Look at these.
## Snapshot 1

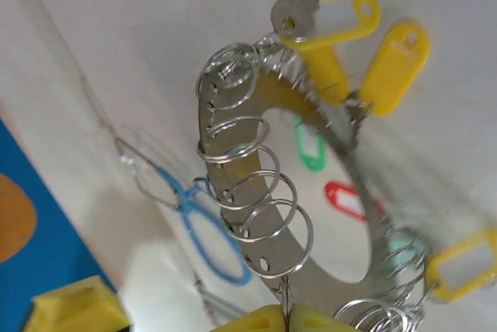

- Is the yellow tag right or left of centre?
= right
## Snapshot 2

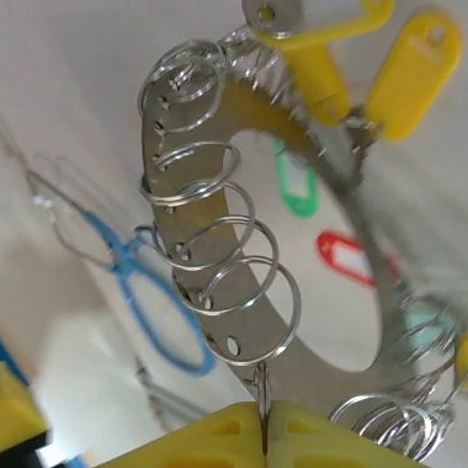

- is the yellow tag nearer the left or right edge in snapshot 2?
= right
